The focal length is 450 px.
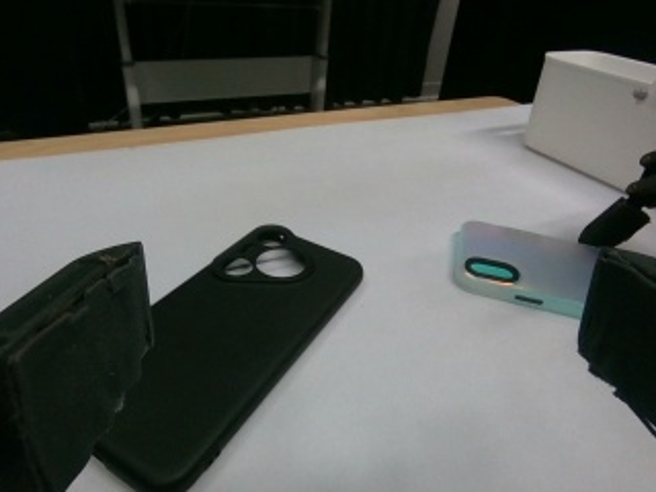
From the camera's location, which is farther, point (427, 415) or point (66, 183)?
point (66, 183)

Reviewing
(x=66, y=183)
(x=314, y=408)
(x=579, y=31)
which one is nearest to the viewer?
(x=314, y=408)

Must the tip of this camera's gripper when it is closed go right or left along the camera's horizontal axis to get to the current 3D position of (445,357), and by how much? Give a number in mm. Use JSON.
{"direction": "right", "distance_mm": 51}

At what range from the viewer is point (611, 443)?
0.630 ft

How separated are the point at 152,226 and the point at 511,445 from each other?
0.24 m

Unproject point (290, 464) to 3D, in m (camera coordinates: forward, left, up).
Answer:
(0.170, 0.015, -0.084)

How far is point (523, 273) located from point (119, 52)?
5.328ft

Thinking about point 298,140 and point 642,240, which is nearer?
point 642,240

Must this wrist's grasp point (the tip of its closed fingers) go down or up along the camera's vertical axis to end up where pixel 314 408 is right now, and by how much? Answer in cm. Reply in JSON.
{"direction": "down", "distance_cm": 6.3}

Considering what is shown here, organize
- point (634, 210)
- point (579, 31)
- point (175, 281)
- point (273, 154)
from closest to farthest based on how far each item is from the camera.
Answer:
point (175, 281) < point (634, 210) < point (273, 154) < point (579, 31)

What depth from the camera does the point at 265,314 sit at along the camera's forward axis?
0.731ft

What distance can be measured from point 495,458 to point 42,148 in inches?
17.73

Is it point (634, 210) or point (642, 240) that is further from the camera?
point (642, 240)

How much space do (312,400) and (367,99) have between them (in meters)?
2.59

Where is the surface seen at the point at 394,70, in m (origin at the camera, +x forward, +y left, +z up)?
(2.577, -0.384, 1.014)

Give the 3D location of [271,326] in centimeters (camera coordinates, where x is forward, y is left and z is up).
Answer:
(21.6, 2.7, -3.9)

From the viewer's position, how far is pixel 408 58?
2.58 m

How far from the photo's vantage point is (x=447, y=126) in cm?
53.2

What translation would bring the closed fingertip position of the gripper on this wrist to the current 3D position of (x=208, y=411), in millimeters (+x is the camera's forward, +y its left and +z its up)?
(61, 56, -58)

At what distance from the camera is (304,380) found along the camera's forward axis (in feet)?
0.67

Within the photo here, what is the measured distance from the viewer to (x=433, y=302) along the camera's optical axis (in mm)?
259

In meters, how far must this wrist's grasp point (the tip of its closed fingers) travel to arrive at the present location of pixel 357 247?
0.19

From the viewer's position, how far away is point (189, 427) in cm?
16.8

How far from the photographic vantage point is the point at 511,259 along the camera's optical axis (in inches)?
11.21

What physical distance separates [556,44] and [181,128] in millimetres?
1098

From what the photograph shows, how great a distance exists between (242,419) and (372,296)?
0.11 m

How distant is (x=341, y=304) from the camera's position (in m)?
0.24
